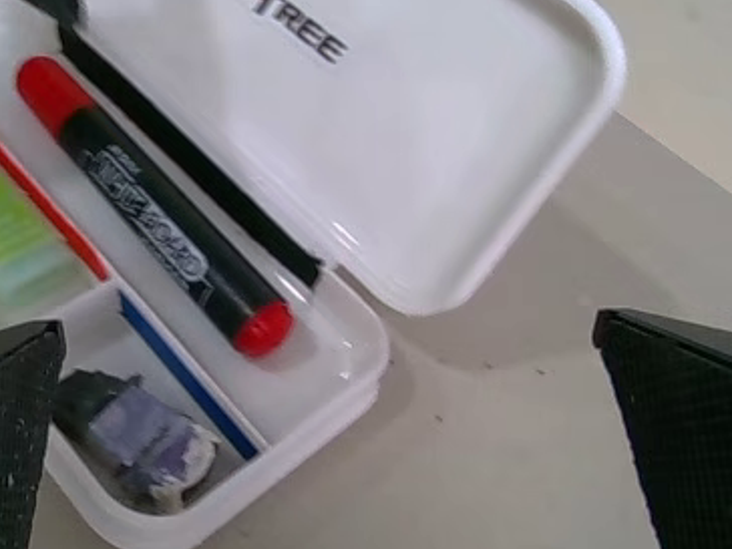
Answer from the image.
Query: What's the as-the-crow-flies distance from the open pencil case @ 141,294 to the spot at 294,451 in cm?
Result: 6.2 cm
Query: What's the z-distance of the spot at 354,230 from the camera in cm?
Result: 21.7 cm
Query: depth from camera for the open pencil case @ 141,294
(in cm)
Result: 21.3 cm
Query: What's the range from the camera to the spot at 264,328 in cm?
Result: 20.2 cm
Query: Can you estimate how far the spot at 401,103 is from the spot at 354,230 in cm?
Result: 3.6 cm
